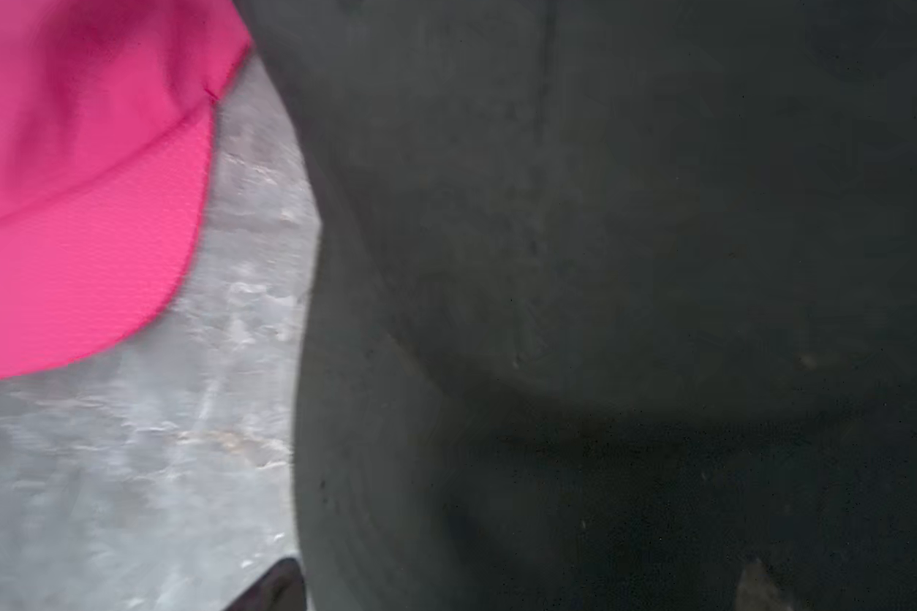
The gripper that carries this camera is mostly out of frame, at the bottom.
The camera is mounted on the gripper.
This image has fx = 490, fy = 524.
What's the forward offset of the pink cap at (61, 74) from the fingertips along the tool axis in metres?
0.166 meters
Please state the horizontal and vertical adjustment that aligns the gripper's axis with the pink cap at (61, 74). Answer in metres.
0.197 meters left, then 0.079 meters up
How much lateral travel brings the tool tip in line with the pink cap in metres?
0.197 meters left
